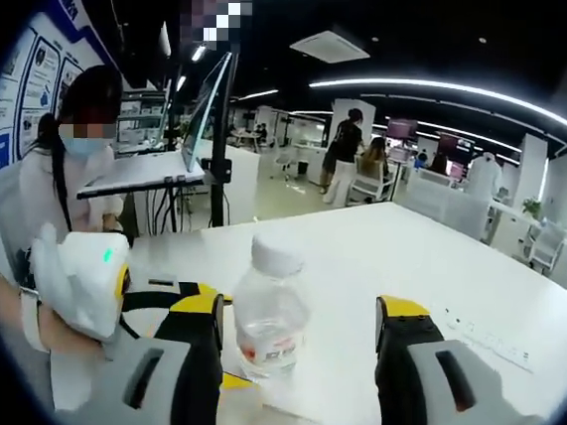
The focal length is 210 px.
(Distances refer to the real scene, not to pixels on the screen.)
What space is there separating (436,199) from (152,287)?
1056mm

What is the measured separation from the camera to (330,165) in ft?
10.447

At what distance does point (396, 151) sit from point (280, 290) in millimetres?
3674

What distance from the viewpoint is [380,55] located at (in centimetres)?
241.7

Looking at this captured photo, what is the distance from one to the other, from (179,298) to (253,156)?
1.851 metres

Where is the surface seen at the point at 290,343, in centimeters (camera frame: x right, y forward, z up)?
(0.3, 13.1, -9.5)

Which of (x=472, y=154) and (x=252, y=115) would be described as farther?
(x=252, y=115)

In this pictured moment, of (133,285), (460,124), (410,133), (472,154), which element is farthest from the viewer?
(460,124)

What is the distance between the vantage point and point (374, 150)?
8.257ft

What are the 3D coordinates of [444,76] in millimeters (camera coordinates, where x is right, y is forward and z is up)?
(2736, 2225, 2345)

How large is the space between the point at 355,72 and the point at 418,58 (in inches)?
60.77

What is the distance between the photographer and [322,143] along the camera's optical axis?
4695 millimetres

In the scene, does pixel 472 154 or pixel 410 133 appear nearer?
pixel 472 154

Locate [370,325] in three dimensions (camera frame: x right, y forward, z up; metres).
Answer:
(0.125, 0.257, -0.168)

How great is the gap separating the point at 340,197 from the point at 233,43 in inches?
110.88

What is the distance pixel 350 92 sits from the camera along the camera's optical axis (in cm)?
444.7

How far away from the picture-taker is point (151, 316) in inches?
8.73

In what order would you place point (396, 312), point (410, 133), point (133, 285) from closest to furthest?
1. point (396, 312)
2. point (133, 285)
3. point (410, 133)

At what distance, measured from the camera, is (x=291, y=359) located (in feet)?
0.480

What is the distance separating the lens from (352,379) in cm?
17.4

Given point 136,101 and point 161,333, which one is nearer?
point 161,333

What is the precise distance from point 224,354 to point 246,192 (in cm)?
185.0

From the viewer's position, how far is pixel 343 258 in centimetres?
42.9
